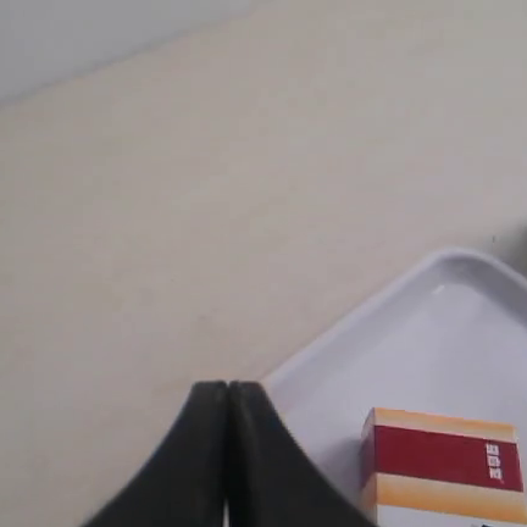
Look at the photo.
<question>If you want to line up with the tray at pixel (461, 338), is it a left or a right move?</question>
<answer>right</answer>
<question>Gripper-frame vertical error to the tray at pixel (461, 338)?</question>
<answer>down by 3.0in</answer>
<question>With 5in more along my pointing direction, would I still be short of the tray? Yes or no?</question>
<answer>yes</answer>
